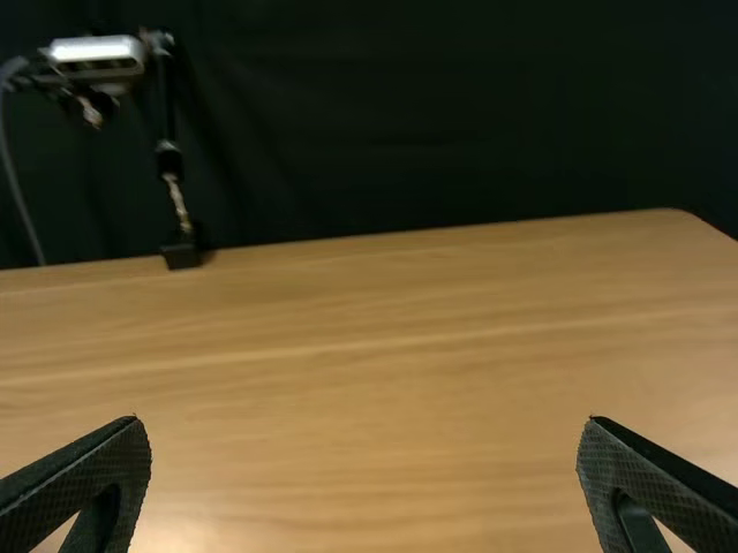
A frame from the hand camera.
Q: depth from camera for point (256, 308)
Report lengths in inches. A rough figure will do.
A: 20 inches, roughly.
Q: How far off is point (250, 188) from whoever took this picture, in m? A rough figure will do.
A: It's about 0.71 meters away.
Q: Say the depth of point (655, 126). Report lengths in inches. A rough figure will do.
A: 26 inches.
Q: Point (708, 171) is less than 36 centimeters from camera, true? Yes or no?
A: no
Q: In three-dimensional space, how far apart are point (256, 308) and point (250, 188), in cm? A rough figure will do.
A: Around 27 centimeters.
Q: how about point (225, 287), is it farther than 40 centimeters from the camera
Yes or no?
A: yes
